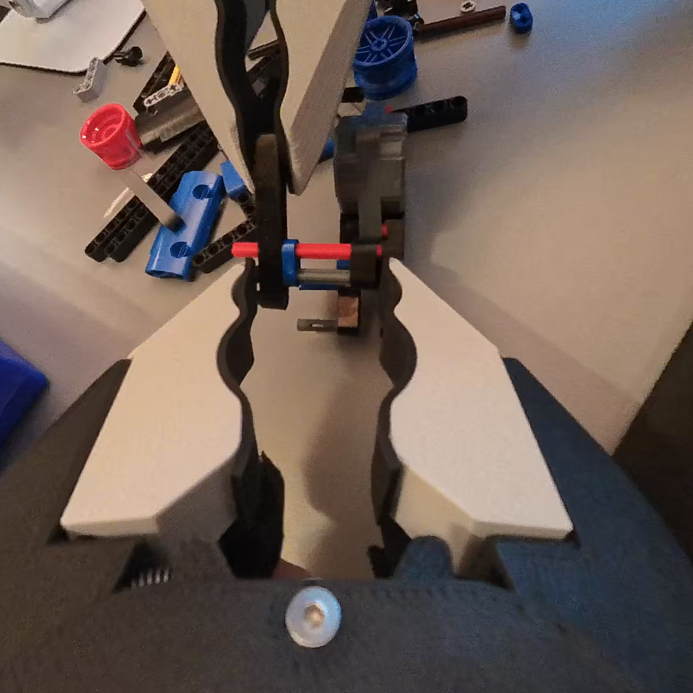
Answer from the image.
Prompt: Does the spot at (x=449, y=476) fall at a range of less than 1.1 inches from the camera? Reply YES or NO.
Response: NO

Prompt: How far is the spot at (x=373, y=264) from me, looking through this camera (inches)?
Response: Close to 5.2 inches.

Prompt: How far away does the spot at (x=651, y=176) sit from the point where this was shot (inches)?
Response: I'd estimate 6.3 inches.

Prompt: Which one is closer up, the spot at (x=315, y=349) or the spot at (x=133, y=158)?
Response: The spot at (x=315, y=349) is closer.

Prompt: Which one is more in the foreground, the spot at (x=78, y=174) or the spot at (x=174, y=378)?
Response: The spot at (x=174, y=378), I think.

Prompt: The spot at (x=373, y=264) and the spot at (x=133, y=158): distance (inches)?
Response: It comes to 7.4 inches.

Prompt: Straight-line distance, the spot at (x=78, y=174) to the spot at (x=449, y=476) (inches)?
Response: About 11.1 inches apart.

